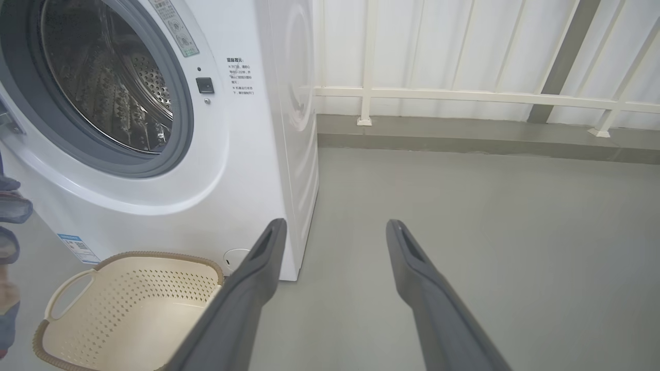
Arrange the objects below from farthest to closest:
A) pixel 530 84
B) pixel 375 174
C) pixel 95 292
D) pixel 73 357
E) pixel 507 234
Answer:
pixel 530 84 → pixel 375 174 → pixel 507 234 → pixel 95 292 → pixel 73 357

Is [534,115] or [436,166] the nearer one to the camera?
[436,166]

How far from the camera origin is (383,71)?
117.8 cm

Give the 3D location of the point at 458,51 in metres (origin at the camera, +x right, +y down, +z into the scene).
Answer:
(0.571, -0.670, 1.089)

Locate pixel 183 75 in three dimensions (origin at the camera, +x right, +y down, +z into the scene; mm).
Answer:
(-204, -184, 356)

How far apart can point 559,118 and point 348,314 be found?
1.453 meters

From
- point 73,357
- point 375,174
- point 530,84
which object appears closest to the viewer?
point 73,357

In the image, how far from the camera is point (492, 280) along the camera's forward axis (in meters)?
0.621

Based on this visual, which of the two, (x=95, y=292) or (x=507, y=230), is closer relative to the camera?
(x=95, y=292)

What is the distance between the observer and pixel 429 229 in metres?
0.766

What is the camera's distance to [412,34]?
3.535 ft

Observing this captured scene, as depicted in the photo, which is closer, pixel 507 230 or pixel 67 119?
pixel 67 119

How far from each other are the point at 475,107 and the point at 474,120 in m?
0.067

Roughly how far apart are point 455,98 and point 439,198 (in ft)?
1.810

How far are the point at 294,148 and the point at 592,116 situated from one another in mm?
1527

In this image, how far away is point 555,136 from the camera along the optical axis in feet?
3.644

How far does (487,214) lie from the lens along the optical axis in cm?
81.2

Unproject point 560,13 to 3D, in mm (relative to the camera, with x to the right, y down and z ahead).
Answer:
(951, -783, 971)

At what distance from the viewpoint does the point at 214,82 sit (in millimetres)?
355

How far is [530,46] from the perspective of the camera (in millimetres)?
1054

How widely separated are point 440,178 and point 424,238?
34.9 centimetres

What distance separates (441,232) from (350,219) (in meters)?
0.273

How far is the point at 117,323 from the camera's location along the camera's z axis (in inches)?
21.30
